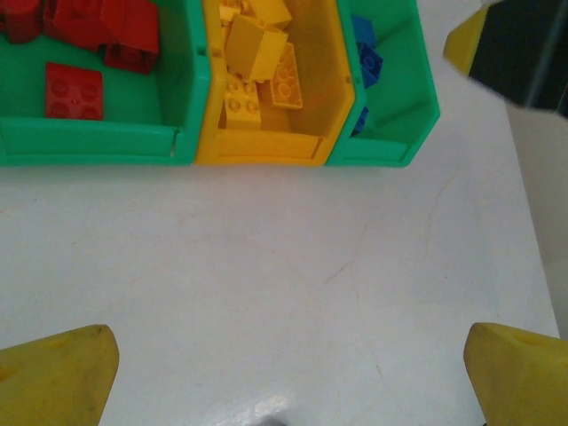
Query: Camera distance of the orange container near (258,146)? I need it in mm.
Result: It's 267 mm away.
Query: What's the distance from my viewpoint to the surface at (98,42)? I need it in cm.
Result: Close to 22.5 cm.
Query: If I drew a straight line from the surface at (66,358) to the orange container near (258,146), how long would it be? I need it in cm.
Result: Around 21.1 cm, point to point.
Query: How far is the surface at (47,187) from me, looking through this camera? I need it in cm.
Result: It's roughly 22.2 cm from the lens.
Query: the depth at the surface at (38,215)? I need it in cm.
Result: Estimated at 21.7 cm.
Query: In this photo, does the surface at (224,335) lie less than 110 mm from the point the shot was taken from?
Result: No.
